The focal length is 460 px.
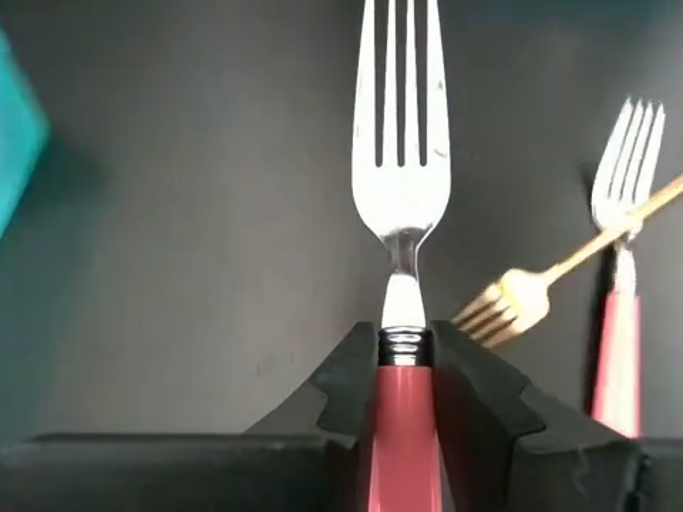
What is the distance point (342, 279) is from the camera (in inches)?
8.20

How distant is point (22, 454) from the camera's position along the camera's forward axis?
0.036m

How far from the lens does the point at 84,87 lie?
0.822 ft

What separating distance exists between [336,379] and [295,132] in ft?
0.615

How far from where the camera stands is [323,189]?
227 millimetres

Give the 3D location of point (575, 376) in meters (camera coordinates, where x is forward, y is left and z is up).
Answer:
(0.192, -0.100, -0.051)

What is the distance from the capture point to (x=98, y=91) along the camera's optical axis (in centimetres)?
25.0

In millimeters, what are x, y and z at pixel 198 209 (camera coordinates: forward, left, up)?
(222, 68, 22)

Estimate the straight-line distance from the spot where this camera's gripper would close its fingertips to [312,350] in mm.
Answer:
92

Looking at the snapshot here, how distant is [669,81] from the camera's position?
259 millimetres

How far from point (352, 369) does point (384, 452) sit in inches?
0.99

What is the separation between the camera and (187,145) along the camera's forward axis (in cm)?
23.6

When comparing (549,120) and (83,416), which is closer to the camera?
(83,416)

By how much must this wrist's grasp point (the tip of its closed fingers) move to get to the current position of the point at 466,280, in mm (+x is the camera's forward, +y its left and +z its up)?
(99, -43, 9)

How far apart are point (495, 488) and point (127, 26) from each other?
0.988 feet

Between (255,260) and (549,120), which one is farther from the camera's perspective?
(549,120)

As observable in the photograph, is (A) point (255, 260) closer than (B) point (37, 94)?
Yes

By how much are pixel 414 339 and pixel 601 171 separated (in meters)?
0.184

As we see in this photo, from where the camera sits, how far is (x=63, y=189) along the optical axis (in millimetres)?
226

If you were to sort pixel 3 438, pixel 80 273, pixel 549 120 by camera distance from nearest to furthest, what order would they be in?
pixel 3 438 < pixel 80 273 < pixel 549 120

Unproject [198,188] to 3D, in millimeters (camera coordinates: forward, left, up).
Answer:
(226, 69, 33)

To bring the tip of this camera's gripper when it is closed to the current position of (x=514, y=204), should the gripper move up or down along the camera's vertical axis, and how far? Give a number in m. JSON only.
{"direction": "up", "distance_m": 0.046}

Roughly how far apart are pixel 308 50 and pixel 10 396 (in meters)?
0.221

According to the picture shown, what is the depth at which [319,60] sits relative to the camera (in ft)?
0.854

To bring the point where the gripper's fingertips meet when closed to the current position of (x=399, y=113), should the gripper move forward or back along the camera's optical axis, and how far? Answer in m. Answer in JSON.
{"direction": "forward", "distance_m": 0.021}

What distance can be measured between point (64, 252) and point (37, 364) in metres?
0.051

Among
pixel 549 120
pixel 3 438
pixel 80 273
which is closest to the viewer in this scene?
pixel 3 438
